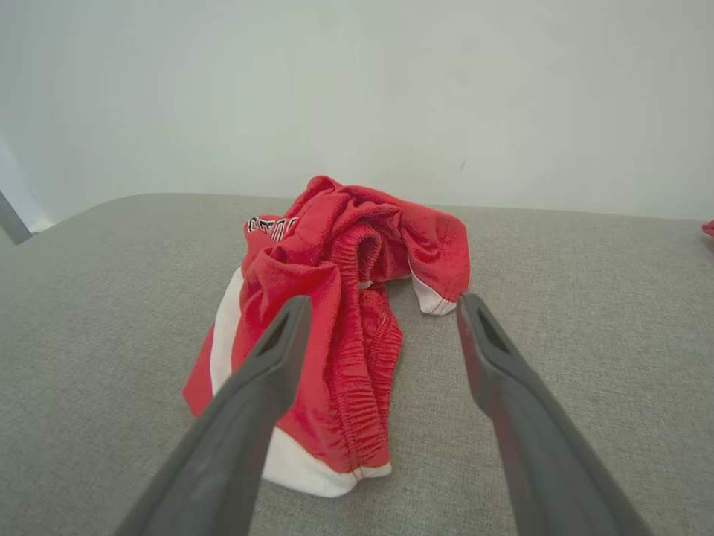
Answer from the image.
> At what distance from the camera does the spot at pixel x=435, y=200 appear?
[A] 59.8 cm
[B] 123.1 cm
A
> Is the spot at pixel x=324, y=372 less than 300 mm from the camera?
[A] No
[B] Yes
B
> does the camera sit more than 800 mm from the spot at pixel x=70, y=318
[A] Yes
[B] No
B
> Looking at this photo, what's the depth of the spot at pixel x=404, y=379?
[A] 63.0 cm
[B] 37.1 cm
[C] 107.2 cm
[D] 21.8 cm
D
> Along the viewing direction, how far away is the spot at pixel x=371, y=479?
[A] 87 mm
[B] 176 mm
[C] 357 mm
B
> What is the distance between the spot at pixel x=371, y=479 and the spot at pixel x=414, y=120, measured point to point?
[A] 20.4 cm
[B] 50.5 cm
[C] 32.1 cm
B
